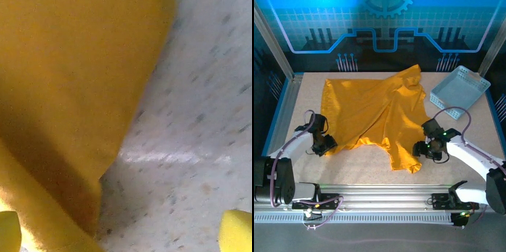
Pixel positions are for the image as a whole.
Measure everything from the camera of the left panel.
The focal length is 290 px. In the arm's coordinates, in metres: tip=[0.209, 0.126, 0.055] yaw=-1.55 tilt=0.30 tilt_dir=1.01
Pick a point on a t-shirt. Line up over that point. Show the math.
T-shirt: at (27, 51)
Where the gripper would land: (143, 164)
Error right in the picture ≈ -0.053 m
Error up in the picture ≈ 0.052 m
Picture right, in the arm's axes = (cos(yaw), sin(yaw)) = (cos(-1.55), sin(-1.55)) = (0.021, -1.000)
Picture up, in the arm's axes = (-sin(yaw), cos(yaw)) = (1.000, 0.021)
Move = error right × picture right + error up × picture up = -0.053 × (0.021, -1.000) + 0.052 × (1.000, 0.021) = (0.051, 0.054) m
Target = tip + move = (0.209, 0.126) + (0.051, 0.054) = (0.260, 0.180) m
Distance to move = √(0.051² + 0.054²) = 0.074 m
Lined up before the move (within 0.02 m)? 0.074 ≥ 0.02, so no
